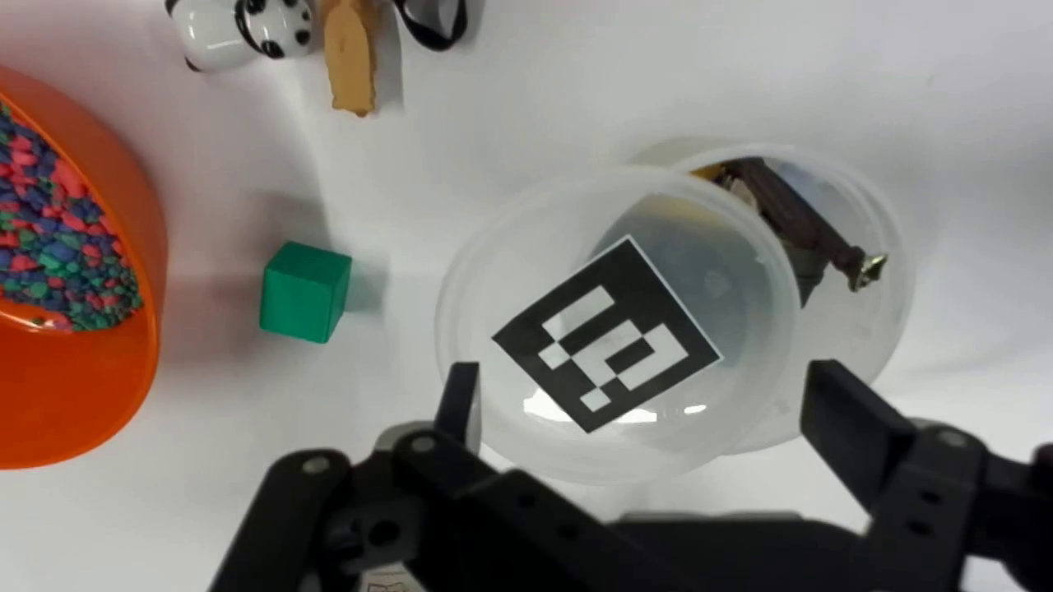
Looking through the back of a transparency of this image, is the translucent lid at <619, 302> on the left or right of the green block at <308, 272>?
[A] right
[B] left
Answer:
B
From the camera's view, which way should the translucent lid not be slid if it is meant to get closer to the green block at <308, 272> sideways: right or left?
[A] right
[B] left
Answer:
A
